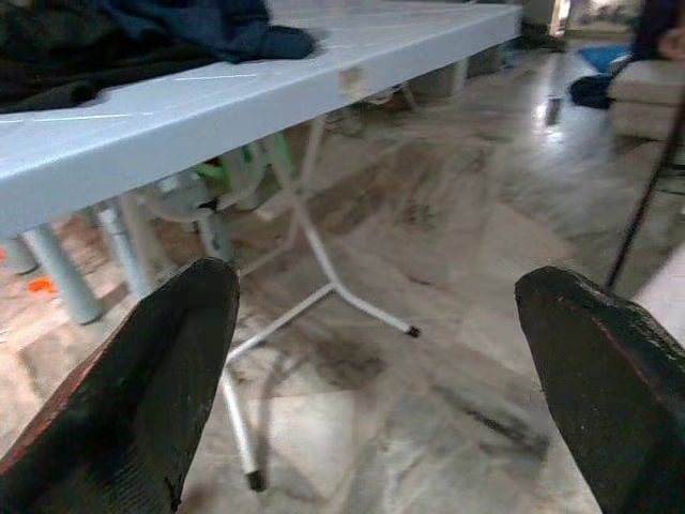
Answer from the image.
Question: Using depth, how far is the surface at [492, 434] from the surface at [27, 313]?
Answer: approx. 128.1 cm

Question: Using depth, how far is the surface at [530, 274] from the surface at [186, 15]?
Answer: approx. 47.0 cm

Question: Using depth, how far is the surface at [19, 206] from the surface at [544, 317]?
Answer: approx. 32.7 cm

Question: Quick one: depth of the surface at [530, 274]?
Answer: approx. 10.1 cm

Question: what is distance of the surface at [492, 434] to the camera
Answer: approx. 88.5 cm

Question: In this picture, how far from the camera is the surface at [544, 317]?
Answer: approx. 9.0 cm

